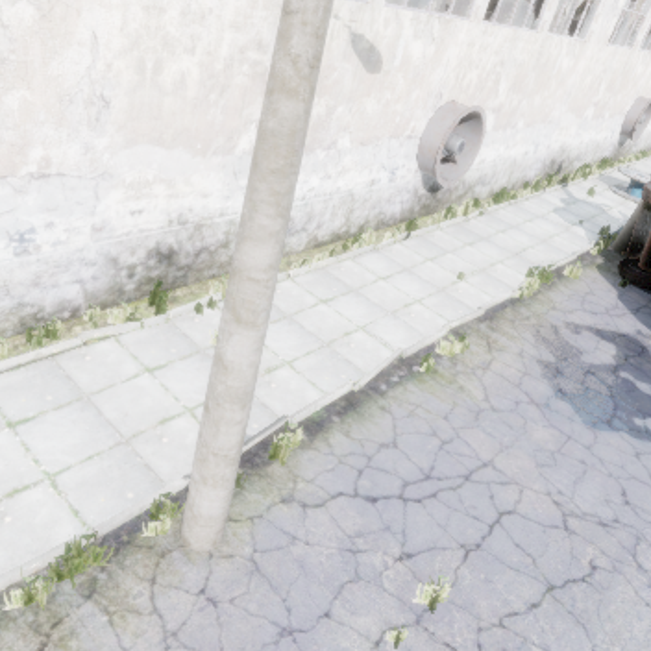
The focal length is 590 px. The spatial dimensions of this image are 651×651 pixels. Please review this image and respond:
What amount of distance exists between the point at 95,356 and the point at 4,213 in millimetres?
2458

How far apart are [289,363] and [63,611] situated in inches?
193

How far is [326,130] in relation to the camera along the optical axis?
11755mm

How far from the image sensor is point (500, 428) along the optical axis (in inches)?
393

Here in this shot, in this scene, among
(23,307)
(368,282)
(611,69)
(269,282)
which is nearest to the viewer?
(269,282)

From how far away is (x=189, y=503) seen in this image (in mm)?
6732

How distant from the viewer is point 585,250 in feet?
57.8

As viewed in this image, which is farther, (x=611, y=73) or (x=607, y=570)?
(x=611, y=73)

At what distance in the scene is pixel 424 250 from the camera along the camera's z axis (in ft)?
49.6

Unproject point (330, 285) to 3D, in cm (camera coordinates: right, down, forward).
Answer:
(11, -90, 1254)

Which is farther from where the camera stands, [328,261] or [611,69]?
[611,69]

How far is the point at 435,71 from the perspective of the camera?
1345 centimetres

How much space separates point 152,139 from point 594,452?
8.77 metres

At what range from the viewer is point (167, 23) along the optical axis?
7.99 metres

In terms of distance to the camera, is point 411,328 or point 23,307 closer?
point 23,307

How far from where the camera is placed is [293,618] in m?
6.64

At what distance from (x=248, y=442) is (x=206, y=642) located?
256 cm

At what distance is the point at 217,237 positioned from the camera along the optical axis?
1116cm

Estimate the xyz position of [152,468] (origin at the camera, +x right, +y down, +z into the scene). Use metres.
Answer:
(-2.18, 1.76, 7.76)

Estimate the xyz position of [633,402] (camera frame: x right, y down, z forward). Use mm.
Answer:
(5981, 1428, 11549)

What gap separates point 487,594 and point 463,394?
12.2ft

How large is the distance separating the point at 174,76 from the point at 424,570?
7583 millimetres

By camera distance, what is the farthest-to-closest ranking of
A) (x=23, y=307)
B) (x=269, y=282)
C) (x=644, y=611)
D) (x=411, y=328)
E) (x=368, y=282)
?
1. (x=368, y=282)
2. (x=411, y=328)
3. (x=23, y=307)
4. (x=644, y=611)
5. (x=269, y=282)
